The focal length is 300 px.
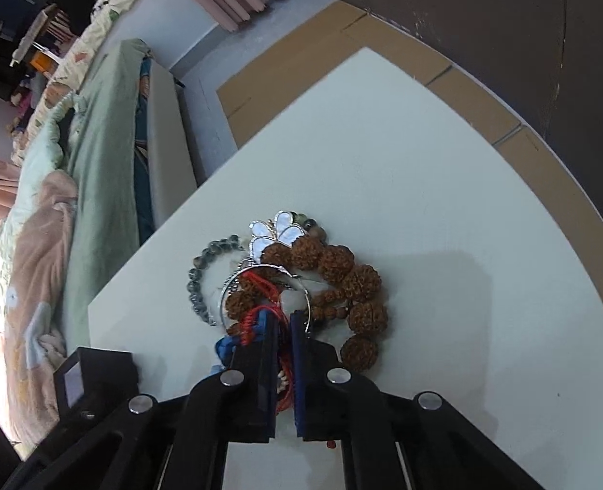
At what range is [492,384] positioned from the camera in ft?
0.353

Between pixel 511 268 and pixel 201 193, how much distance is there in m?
0.238

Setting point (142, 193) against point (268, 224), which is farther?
point (142, 193)

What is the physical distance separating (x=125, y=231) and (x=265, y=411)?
1.721 ft

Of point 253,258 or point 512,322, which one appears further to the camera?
point 253,258

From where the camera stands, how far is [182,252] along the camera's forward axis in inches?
9.56

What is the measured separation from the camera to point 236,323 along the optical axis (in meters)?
0.163

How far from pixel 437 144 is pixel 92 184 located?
604 mm

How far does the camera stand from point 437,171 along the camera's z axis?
149mm

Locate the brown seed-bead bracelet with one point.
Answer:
(349,284)

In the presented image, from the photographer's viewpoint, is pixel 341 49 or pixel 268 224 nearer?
pixel 268 224

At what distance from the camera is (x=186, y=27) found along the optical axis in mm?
1173

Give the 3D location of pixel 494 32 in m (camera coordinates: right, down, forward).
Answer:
(0.397, -0.419, 0.381)

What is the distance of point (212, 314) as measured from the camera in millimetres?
207

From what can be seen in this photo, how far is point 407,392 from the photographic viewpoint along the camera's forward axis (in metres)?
0.129

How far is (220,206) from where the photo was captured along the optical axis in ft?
0.764

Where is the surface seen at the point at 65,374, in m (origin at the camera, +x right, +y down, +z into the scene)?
(-0.256, 0.145, 0.227)

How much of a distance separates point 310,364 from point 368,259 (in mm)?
82
